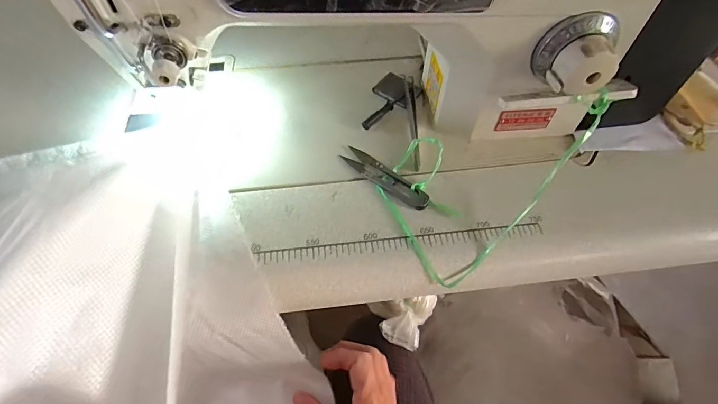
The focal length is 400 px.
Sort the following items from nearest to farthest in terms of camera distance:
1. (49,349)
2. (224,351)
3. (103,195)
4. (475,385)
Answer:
(49,349) → (103,195) → (224,351) → (475,385)

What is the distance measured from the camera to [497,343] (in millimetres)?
664

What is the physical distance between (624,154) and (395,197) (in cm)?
23.5

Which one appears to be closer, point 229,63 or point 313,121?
point 313,121

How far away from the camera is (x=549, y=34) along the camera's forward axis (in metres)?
0.307

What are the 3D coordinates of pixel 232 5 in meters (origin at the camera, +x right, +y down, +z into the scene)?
(-0.084, -0.131, 0.262)

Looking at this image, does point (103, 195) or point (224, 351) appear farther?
point (224, 351)

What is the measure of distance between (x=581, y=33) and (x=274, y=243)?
29.0 centimetres

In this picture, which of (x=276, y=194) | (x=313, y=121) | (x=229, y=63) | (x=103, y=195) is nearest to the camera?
(x=103, y=195)

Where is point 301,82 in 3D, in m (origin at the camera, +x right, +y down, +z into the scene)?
(-0.066, -0.137, 0.454)

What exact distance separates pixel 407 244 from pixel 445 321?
1.566 ft

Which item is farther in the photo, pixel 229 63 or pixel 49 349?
pixel 229 63

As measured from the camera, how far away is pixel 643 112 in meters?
0.393

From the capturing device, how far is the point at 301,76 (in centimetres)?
46.1

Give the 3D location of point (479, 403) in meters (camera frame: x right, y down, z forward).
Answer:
(0.193, 0.323, 0.633)

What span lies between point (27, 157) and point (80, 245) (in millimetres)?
151

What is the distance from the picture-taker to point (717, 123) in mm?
402

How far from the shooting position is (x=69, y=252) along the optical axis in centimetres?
25.9

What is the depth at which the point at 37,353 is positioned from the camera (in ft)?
0.754

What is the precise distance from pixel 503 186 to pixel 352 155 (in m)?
0.148

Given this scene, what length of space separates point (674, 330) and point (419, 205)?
0.493 metres

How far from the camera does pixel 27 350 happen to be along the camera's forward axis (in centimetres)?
22.7

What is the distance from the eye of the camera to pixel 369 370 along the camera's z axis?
318 millimetres
